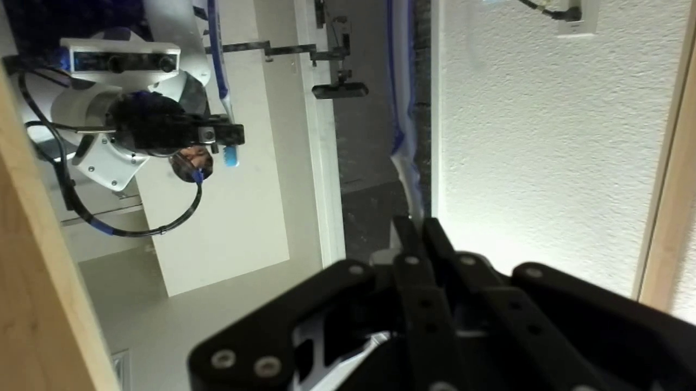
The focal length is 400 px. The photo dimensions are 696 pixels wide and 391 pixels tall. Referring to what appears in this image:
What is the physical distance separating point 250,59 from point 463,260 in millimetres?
2549

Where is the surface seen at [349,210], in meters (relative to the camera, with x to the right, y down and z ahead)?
(0.009, 0.086, 2.531)

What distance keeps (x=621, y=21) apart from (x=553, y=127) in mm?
214

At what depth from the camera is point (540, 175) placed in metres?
0.861

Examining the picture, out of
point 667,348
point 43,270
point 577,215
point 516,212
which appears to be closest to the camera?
point 667,348

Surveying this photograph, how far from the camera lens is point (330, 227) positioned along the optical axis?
8.110 ft

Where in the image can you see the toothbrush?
(404, 92)

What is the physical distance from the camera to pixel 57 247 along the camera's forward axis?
0.229 metres

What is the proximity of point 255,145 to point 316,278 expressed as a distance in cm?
255.3

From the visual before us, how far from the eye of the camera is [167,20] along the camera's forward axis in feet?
3.051

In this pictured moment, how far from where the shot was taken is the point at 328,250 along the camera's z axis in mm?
2524

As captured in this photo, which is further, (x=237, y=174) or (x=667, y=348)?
(x=237, y=174)

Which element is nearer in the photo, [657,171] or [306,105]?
[657,171]

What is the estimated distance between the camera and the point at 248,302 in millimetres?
2467

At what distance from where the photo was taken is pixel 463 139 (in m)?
1.046

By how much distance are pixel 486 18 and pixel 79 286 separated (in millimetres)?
948

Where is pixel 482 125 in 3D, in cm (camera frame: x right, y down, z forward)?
(33.2, -17.7, 98.2)

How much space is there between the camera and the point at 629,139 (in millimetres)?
701
